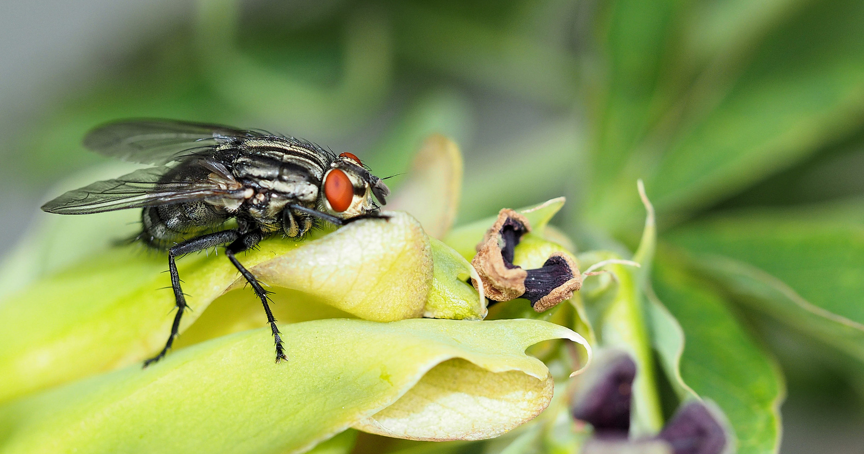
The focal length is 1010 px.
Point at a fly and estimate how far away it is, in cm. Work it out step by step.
Pixel: (223, 191)
Edge pixels: (44, 204), (384, 199)
Apparent span = sqrt((384 - 44)^2 + (204 - 199)^2) = 340 px
Physical span ≈ 1.3 cm
Depth = focal length * physical span / apparent span = 1010 * 1.3 / 340 = 3.9 cm
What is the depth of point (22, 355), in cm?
3.5
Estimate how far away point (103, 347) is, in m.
0.034
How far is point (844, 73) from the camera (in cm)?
5.1
